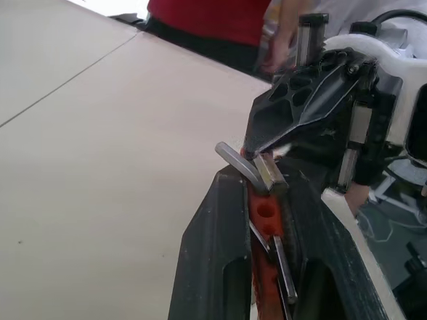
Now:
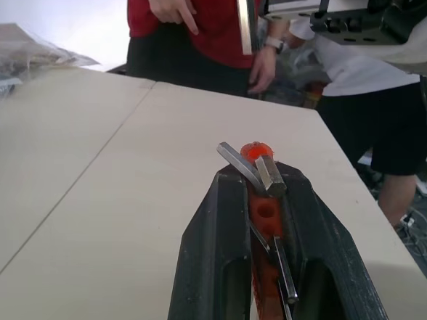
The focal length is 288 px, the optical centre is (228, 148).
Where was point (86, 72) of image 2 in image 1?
[67, 3]
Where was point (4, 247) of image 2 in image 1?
out of view
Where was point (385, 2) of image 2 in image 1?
moved
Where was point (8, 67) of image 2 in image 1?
out of view
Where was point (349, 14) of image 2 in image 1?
moved
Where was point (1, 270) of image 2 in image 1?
out of view
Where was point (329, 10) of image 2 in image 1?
moved
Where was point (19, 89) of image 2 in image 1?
out of view
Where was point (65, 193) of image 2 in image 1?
[33, 104]
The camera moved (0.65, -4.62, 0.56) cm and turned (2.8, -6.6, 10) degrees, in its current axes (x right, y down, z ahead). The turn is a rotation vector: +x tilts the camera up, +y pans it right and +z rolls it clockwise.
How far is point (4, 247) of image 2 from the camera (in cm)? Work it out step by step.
In image 1: out of view, so can't triangulate
Estimated depth ≈ 23.8 cm
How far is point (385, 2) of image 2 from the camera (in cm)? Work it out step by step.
In image 1: it moved, so can't triangulate
Estimated depth ≈ 11.6 cm
